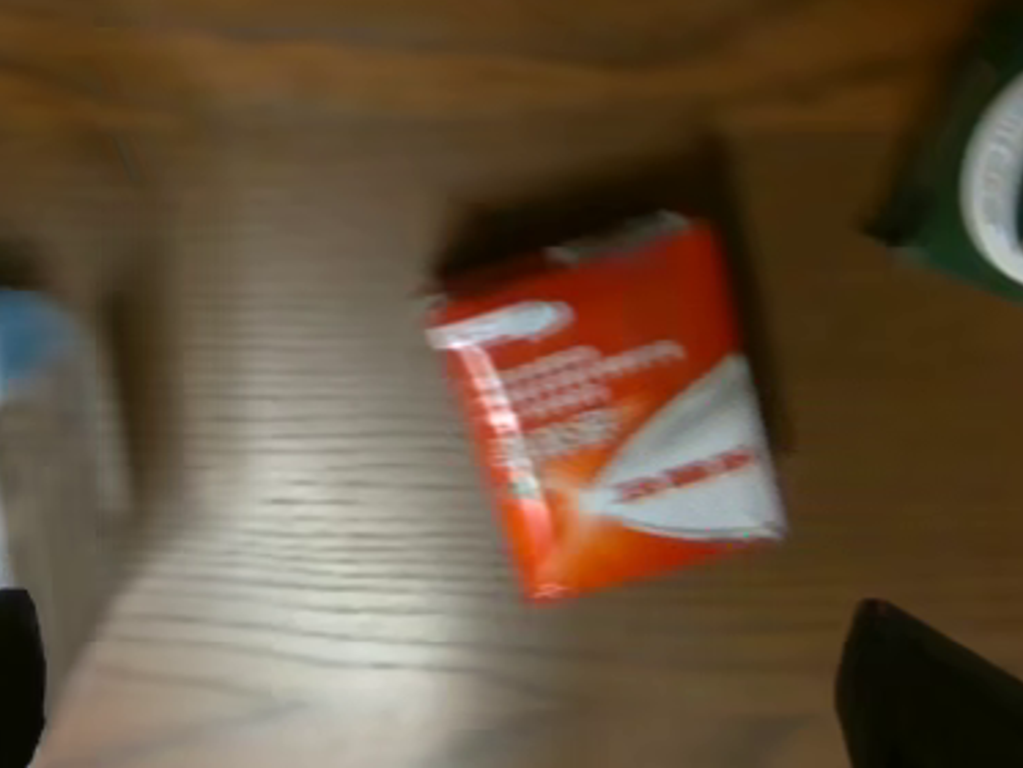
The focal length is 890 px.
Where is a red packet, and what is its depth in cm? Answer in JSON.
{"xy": [585, 336], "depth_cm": 20.6}
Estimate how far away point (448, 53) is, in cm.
22.3
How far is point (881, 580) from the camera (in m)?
0.262
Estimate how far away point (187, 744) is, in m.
0.291
